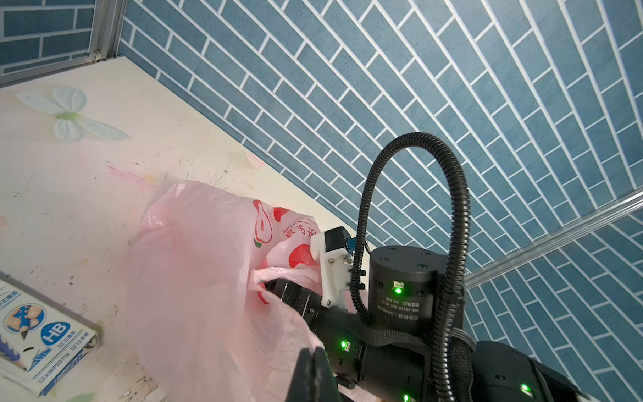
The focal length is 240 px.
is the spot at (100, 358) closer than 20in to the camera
yes
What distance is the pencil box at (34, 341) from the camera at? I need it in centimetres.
Maybe 18cm.
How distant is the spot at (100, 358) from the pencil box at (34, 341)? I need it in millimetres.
That's roughly 51mm.
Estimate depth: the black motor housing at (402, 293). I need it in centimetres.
It's about 17cm away.
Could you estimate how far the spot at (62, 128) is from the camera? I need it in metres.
The depth is 0.31m.
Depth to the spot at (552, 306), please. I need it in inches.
Looks like 28in.
